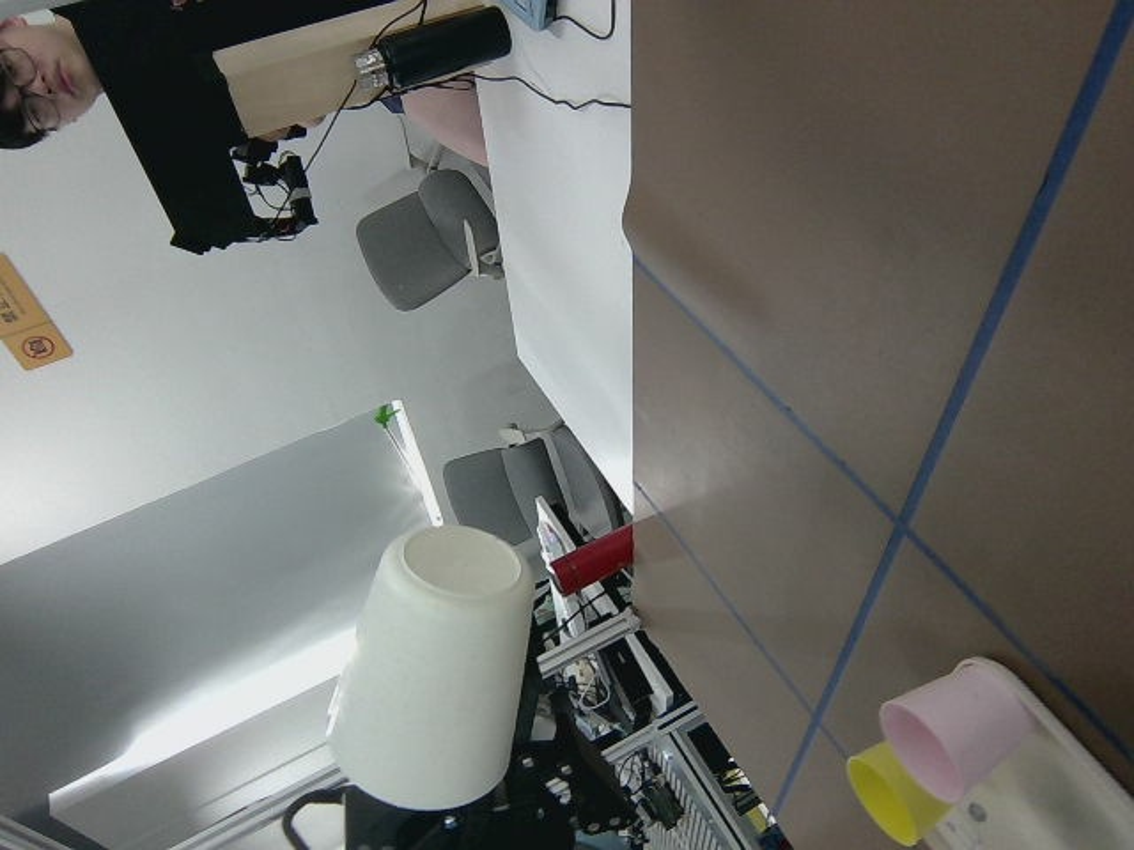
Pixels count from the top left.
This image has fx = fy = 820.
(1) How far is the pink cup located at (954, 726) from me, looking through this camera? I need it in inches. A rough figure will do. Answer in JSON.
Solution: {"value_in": 22}
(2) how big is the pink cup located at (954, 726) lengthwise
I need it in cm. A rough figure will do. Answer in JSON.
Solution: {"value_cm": 10}
